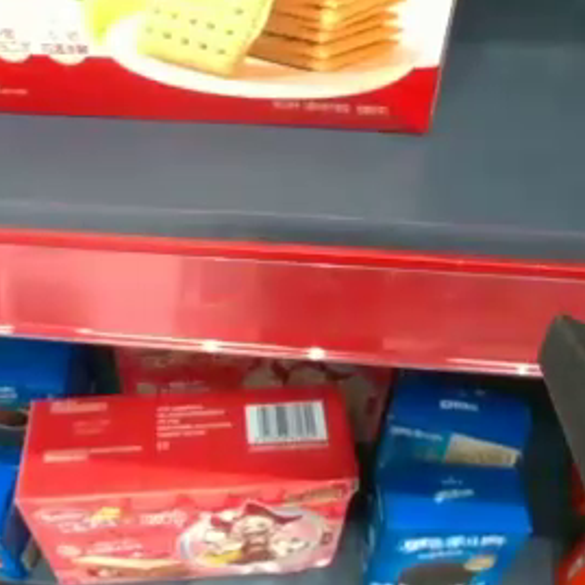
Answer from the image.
Physically, the red cracker box @ x=179, y=486 is about 9.1 inches in length.
By my estimate, the red cracker box @ x=179, y=486 is 18.9 inches from the camera.
